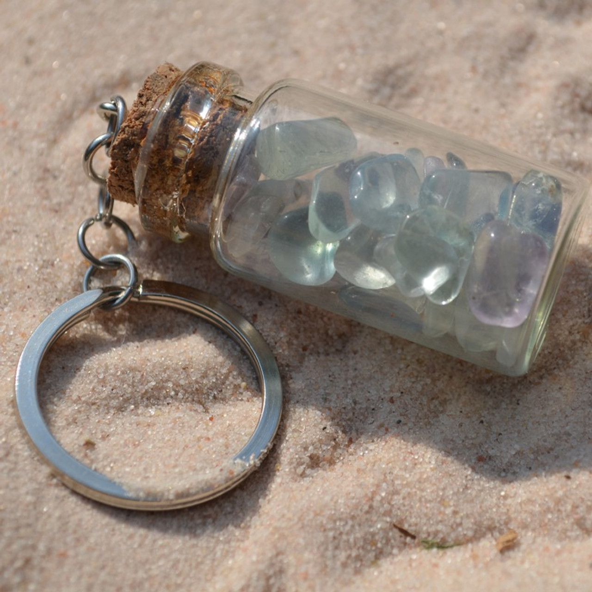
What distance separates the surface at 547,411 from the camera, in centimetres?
About 11.3 centimetres.
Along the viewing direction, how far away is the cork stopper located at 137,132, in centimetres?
About 11.1 centimetres.
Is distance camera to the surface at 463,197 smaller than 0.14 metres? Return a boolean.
True
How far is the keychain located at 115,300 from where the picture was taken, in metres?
About 0.117 metres.
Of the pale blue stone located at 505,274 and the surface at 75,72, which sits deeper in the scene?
The surface at 75,72.
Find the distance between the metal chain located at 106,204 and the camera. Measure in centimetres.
About 12.1 centimetres.
